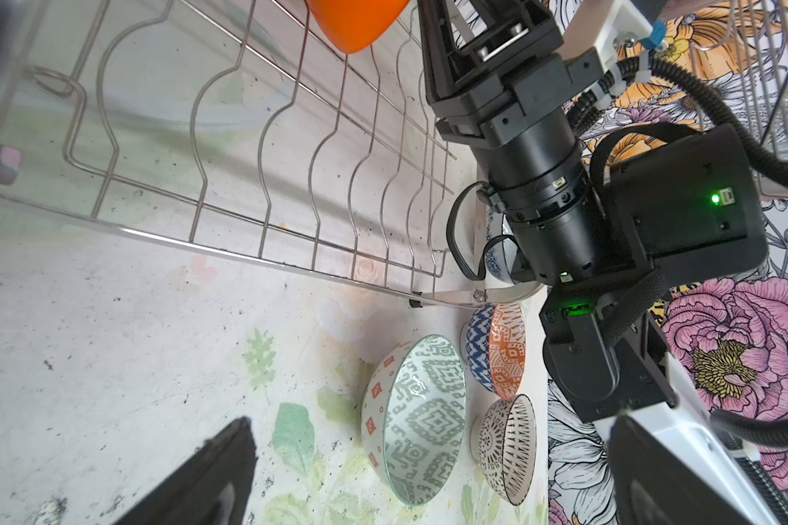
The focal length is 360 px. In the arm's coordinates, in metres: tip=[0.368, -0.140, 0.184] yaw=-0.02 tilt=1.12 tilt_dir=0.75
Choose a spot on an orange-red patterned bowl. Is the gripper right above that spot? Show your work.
Orange-red patterned bowl: at (506, 351)
Where the gripper would land: (150, 382)
Gap right in the picture ≈ 0.398 m
Gap up in the picture ≈ -0.013 m, ignoring height (the point only appears above the landing spot because of the viewpoint)
Picture right, in the arm's axes = (cos(yaw), sin(yaw)) = (cos(-0.02), sin(-0.02)) = (1.000, -0.020)
Picture up, in the arm's axes = (-sin(yaw), cos(yaw)) = (0.020, 1.000)
Move = gap right × picture right + gap up × picture up = 0.398 × (1.000, -0.020) + (-0.013) × (0.020, 1.000) = (0.398, -0.021) m
New position = tip + move = (0.368, -0.140) + (0.398, -0.021) = (0.766, -0.161) m
Distance to move = √(0.398² + (-0.021)²) = 0.399 m
Lined up (within 0.02 m)? 0.399 ≥ 0.02, so no
